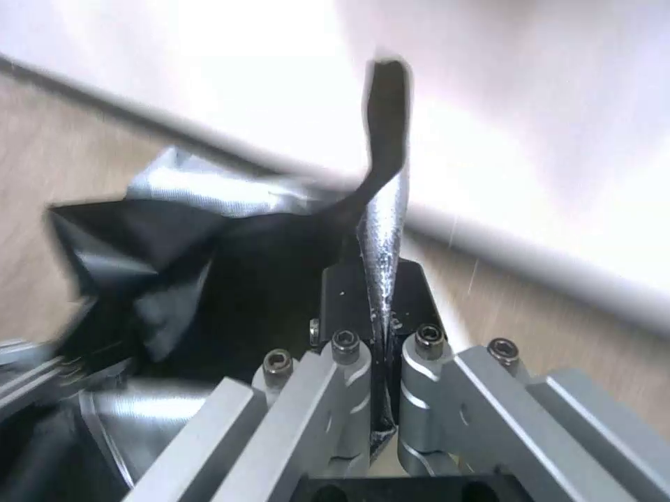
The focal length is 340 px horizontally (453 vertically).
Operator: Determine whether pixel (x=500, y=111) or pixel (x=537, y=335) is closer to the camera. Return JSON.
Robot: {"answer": "pixel (x=500, y=111)"}
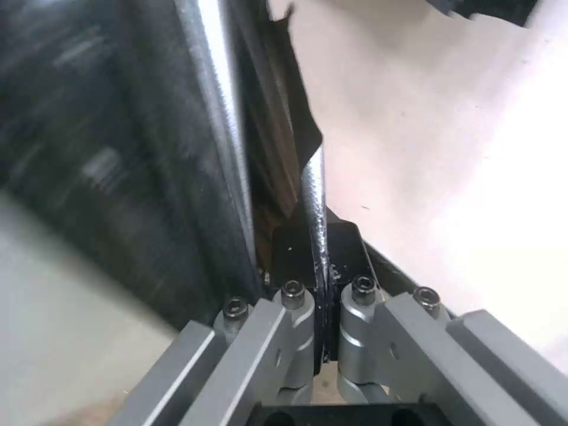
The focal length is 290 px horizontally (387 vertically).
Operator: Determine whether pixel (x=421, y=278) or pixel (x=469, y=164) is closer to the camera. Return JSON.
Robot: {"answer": "pixel (x=469, y=164)"}
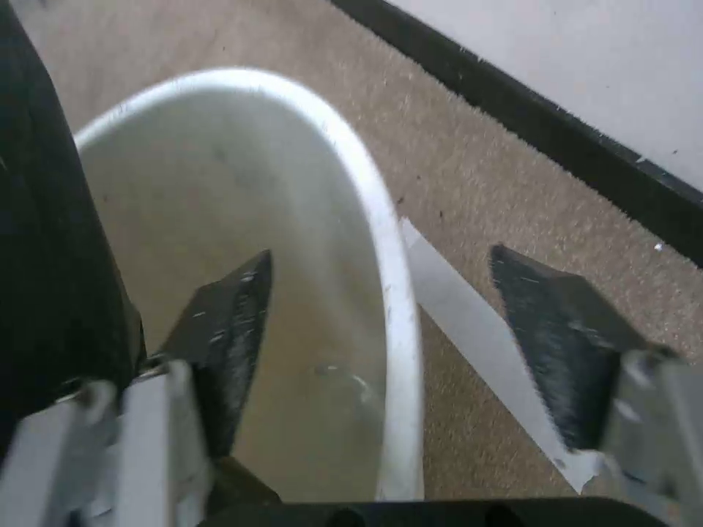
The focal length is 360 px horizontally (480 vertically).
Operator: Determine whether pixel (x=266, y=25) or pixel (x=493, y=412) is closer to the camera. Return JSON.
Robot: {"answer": "pixel (x=493, y=412)"}
